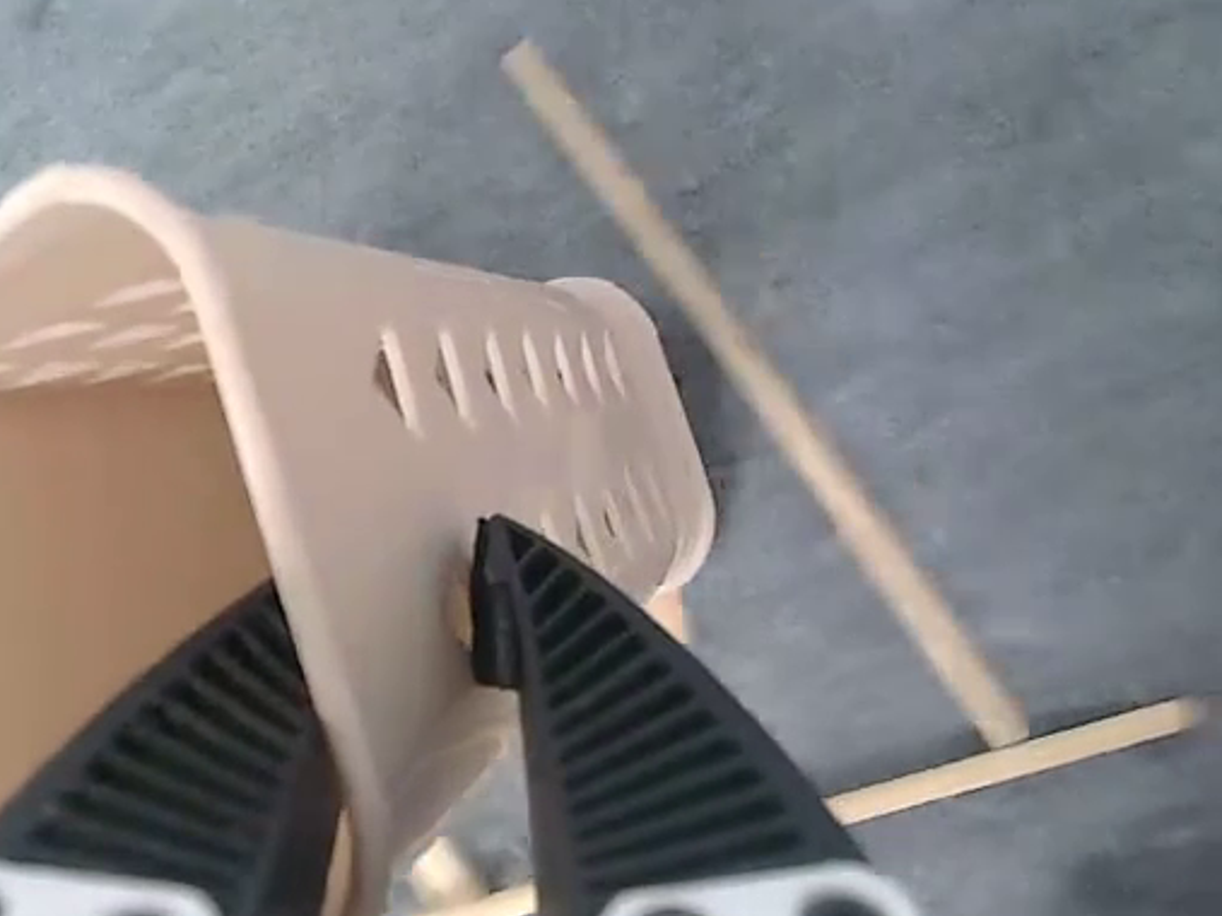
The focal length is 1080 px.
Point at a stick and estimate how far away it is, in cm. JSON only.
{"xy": [866, 531], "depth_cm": 23.4}
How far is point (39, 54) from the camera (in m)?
0.328
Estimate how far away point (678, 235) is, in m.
0.255
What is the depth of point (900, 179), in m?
0.240
